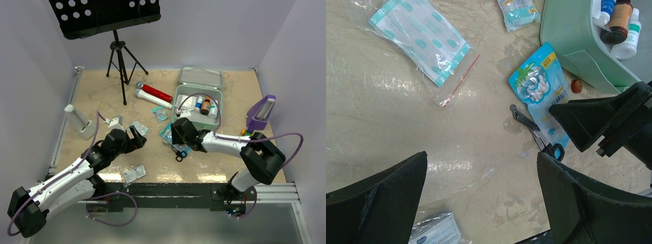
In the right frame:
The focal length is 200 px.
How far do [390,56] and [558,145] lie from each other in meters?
0.285

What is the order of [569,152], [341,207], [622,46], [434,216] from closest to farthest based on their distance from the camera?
[341,207] < [434,216] < [569,152] < [622,46]

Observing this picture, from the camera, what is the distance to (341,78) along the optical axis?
176 millimetres

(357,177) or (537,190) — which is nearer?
(357,177)

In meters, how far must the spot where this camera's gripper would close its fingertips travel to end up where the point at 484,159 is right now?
0.120

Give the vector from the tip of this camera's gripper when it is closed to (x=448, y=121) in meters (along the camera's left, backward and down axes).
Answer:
(0.043, -0.088, -0.027)

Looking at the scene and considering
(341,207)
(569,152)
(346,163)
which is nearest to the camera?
(341,207)

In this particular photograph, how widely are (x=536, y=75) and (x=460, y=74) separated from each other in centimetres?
11.8

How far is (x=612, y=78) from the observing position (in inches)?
13.40

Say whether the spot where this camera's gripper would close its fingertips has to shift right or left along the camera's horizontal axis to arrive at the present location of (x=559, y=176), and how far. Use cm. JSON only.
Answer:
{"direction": "right", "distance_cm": 4.3}

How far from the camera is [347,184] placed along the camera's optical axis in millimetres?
182

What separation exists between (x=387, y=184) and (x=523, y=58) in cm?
26.0

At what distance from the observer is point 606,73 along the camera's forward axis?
0.326 meters

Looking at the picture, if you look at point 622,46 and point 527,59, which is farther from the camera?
point 622,46

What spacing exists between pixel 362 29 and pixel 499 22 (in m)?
0.164

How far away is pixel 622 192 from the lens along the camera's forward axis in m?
0.077

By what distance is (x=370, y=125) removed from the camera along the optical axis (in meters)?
0.190

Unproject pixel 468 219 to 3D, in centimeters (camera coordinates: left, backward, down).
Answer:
(3.0, -25.7, 12.5)

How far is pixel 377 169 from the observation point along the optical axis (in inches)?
7.69

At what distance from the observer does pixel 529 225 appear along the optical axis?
32.1cm

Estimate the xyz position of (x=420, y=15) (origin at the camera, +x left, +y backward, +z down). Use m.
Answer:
(0.075, -0.205, -0.114)

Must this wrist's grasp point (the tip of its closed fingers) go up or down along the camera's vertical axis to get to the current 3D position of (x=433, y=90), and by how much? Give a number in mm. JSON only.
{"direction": "up", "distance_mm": 61}

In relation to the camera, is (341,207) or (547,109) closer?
(341,207)

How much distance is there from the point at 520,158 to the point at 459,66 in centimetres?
16.0

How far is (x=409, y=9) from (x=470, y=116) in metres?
0.131

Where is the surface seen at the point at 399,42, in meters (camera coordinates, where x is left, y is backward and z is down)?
(0.092, -0.193, -0.080)

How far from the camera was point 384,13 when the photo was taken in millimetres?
184
